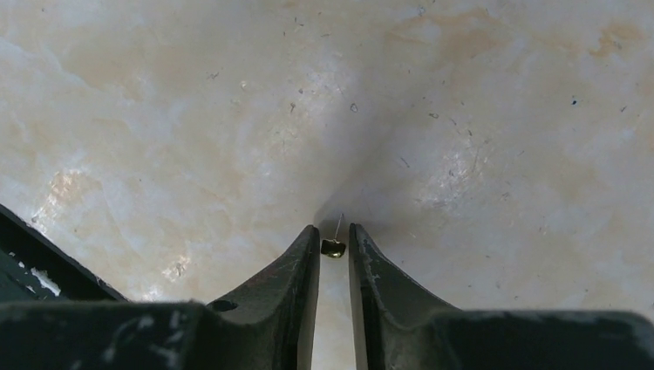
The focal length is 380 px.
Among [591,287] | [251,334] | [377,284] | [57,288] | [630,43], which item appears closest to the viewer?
[251,334]

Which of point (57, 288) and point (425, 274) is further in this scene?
point (57, 288)

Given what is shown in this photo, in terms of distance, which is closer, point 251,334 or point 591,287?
point 251,334

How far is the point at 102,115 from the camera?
0.150 m

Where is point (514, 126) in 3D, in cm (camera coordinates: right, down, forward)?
(6.7, -2.1, 13.1)

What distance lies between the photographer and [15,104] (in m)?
0.154

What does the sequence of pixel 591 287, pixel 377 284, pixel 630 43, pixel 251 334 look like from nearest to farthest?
pixel 251 334 → pixel 377 284 → pixel 630 43 → pixel 591 287

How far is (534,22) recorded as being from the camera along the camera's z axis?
0.120 meters

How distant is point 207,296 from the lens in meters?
0.169

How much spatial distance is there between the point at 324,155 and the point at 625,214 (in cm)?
11.4

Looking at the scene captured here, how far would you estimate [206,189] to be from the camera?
154mm

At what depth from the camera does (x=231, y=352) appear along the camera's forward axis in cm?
4.5

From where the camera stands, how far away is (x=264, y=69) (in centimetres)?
13.7

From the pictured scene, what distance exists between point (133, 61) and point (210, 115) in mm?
34

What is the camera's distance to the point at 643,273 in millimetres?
140

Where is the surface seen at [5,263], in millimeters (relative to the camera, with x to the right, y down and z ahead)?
(-145, 35, 176)

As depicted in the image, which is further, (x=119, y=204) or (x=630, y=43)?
(x=119, y=204)

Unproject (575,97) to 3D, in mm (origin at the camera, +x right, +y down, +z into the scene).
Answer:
(86, -30, 125)

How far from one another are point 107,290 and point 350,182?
0.405 ft

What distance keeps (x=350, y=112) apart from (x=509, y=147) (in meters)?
0.059

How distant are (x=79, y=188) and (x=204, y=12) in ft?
0.298

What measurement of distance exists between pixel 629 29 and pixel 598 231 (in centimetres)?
7.2

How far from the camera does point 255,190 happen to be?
0.151 metres
